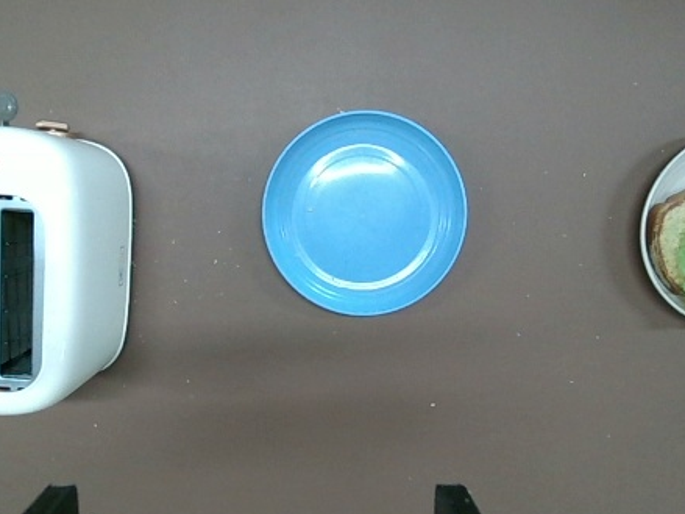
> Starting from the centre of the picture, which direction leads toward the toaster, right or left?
Left
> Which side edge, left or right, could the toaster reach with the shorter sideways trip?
Left
